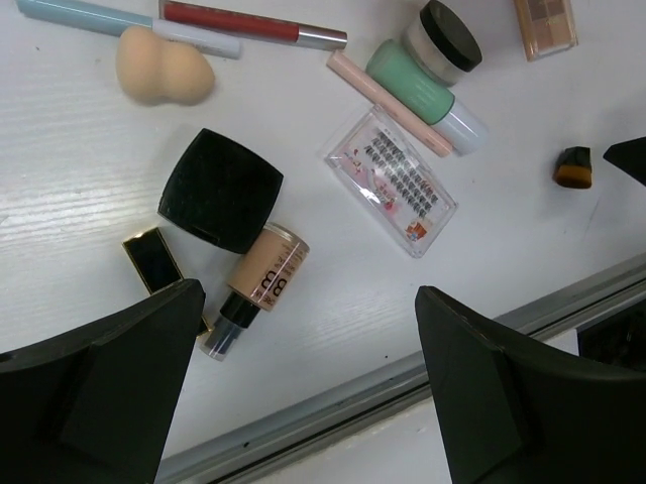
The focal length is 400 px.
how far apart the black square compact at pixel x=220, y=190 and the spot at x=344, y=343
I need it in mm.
About 156 mm.
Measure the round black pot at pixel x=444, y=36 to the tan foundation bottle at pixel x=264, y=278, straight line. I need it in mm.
About 219 mm.
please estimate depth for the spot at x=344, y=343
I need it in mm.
About 319 mm.
